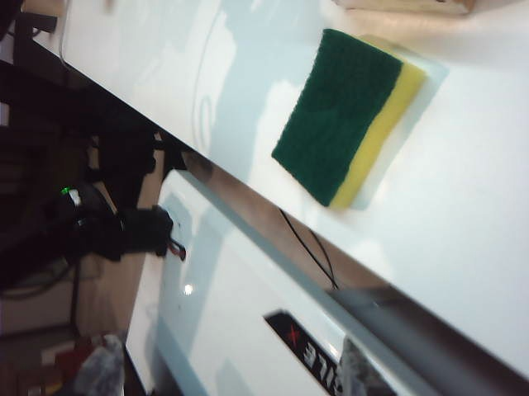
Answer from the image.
Say whether I should move up or down, in my camera's view, to point at the sponge at x=359, y=90.
=> Up.
Exercise: find the lateral displacement from the fingertips to the sponge at x=359, y=90.
=> 6.1 cm right.
what depth is the sponge at x=359, y=90 at
=> 23.5 cm.
